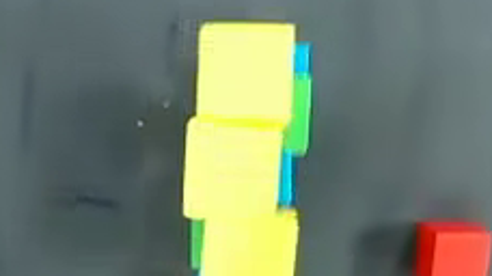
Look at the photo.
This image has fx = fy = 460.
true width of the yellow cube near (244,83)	3cm
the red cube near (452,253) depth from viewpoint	20cm
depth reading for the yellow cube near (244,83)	14cm
